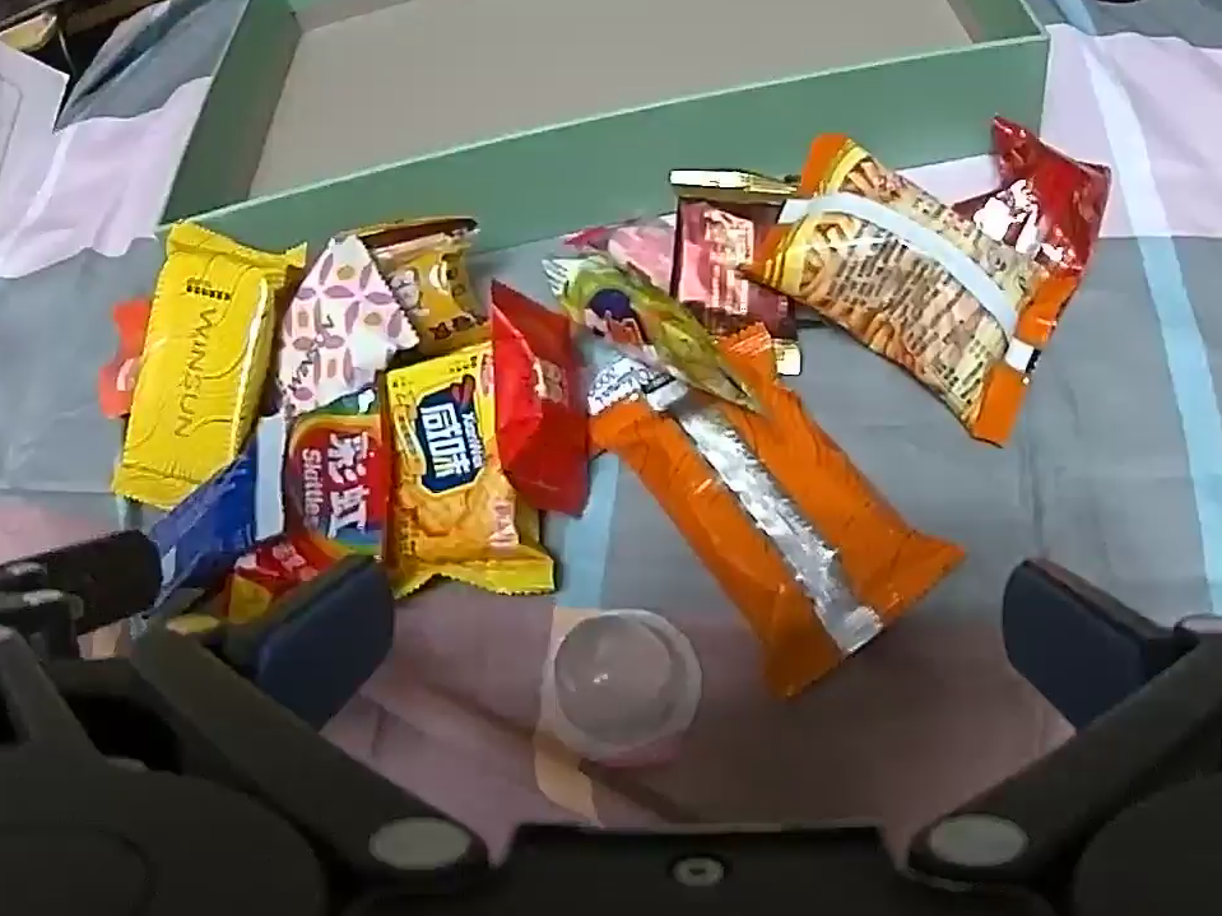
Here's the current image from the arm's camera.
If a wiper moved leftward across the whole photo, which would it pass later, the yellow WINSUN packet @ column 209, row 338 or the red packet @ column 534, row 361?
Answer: the yellow WINSUN packet
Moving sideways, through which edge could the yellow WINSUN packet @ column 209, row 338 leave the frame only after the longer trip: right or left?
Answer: right
